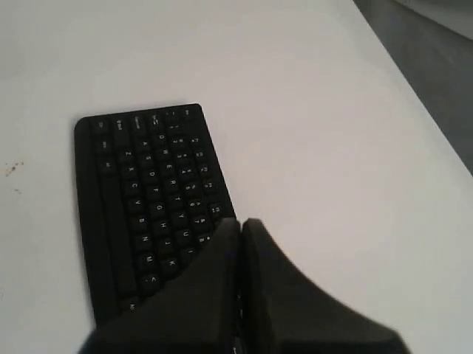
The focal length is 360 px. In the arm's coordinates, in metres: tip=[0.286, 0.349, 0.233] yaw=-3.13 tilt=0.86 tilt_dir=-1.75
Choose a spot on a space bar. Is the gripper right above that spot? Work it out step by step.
Space bar: at (119, 239)
Spot straight below the gripper: (172, 321)
Gap right in the picture ≈ -0.056 m
Gap up in the picture ≈ 0.068 m
Picture right, in the arm's axes = (cos(yaw), sin(yaw)) = (cos(-3.13), sin(-3.13)) = (-1.000, -0.012)
Picture up, in the arm's axes = (-sin(yaw), cos(yaw)) = (0.012, -1.000)
Move = gap right × picture right + gap up × picture up = -0.056 × (-1.000, -0.012) + 0.068 × (0.012, -1.000) = (0.057, -0.067) m
Goal = tip + move = (0.286, 0.349) + (0.057, -0.067) = (0.343, 0.282) m
Distance to move = √(0.057² + (-0.067)²) = 0.088 m
Lined up (within 0.02 m)? 0.088 ≥ 0.02, so no
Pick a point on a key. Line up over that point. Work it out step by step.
Key: at (142, 243)
Spot straight below the gripper: (172, 321)
Gap right in the picture ≈ -0.035 m
Gap up in the picture ≈ 0.065 m
Picture right, in the arm's axes = (cos(yaw), sin(yaw)) = (cos(-3.13), sin(-3.13)) = (-1.000, -0.012)
Picture up, in the arm's axes = (-sin(yaw), cos(yaw)) = (0.012, -1.000)
Move = gap right × picture right + gap up × picture up = -0.035 × (-1.000, -0.012) + 0.065 × (0.012, -1.000) = (0.036, -0.065) m
Goal = tip + move = (0.286, 0.349) + (0.036, -0.065) = (0.322, 0.284) m
Distance to move = √(0.036² + (-0.065)²) = 0.074 m
Lined up before the move (within 0.02 m)? 0.074 ≥ 0.02, so no
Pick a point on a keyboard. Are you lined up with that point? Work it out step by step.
Keyboard: at (153, 198)
Spot straight below the gripper: (172, 321)
Gap right in the picture ≈ -0.031 m
Gap up in the picture ≈ 0.110 m
Picture right, in the arm's axes = (cos(yaw), sin(yaw)) = (cos(-3.13), sin(-3.13)) = (-1.000, -0.012)
Picture up, in the arm's axes = (-sin(yaw), cos(yaw)) = (0.012, -1.000)
Move = gap right × picture right + gap up × picture up = -0.031 × (-1.000, -0.012) + 0.110 × (0.012, -1.000) = (0.032, -0.110) m
Goal = tip + move = (0.286, 0.349) + (0.032, -0.110) = (0.318, 0.239) m
Distance to move = √(0.032² + (-0.110)²) = 0.115 m
Lined up (within 0.02 m)? 0.115 ≥ 0.02, so no
